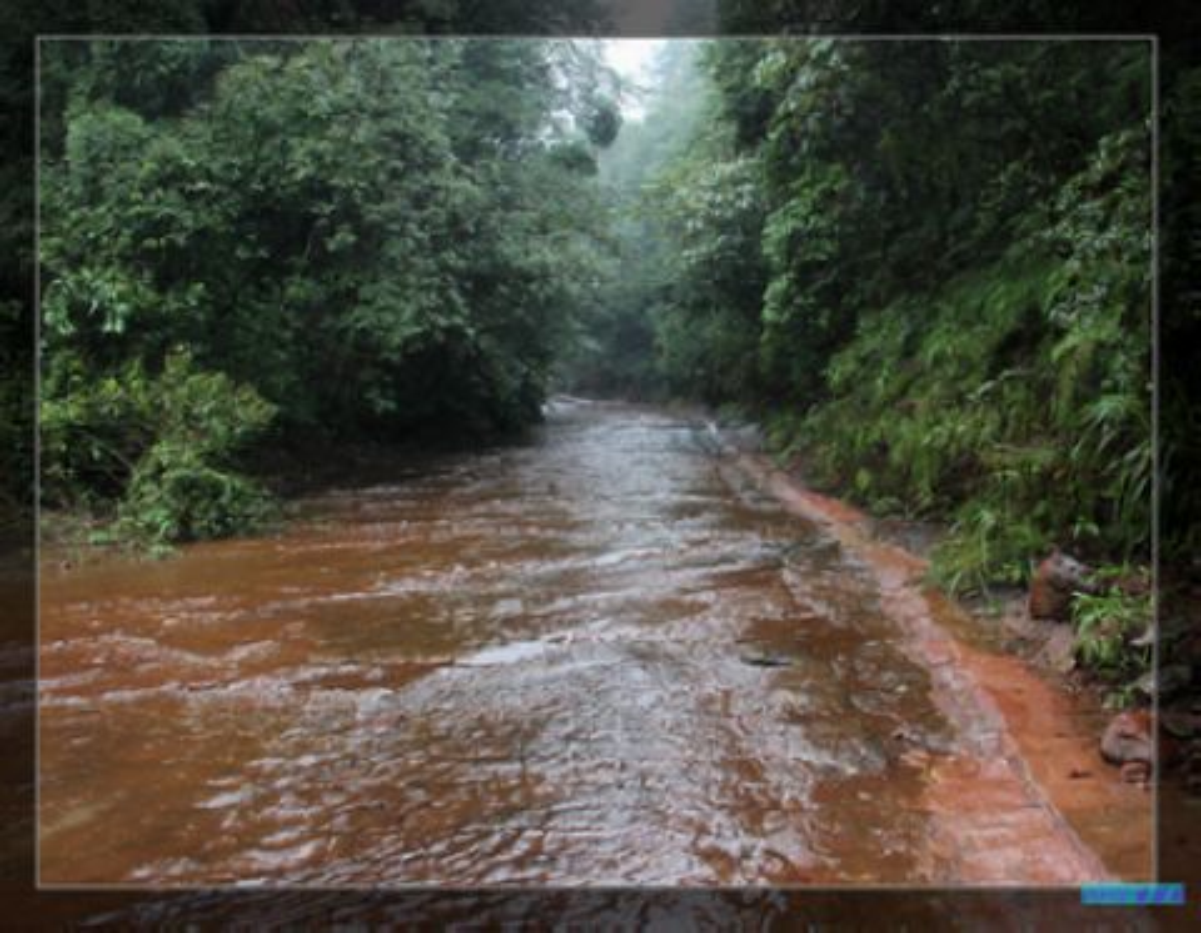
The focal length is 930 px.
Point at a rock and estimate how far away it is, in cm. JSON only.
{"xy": [1139, 746], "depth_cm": 347.7}
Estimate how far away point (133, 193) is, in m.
3.760
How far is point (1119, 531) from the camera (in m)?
3.684
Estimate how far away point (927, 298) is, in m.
3.510
